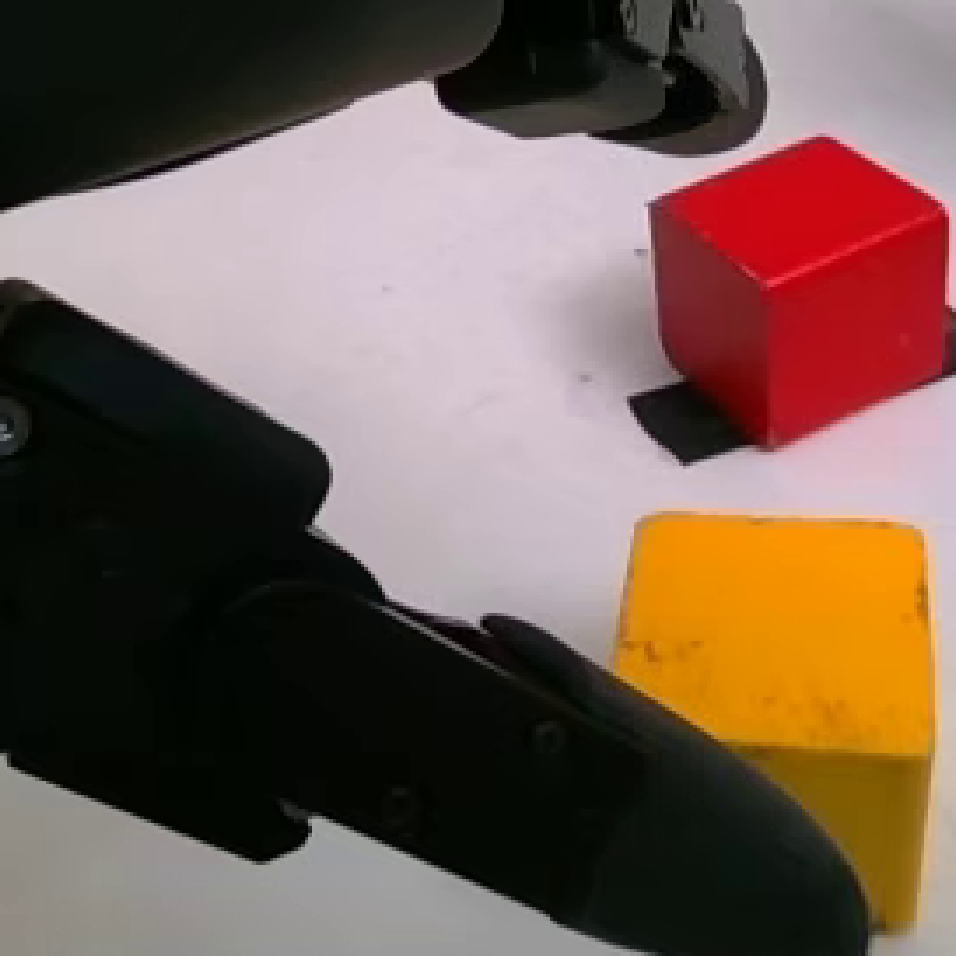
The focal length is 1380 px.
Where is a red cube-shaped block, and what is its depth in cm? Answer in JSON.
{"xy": [807, 257], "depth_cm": 28.1}
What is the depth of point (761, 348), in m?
0.29
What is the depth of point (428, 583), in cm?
29.8
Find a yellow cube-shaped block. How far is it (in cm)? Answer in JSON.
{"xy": [782, 632], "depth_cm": 20.5}
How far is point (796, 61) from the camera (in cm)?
41.9
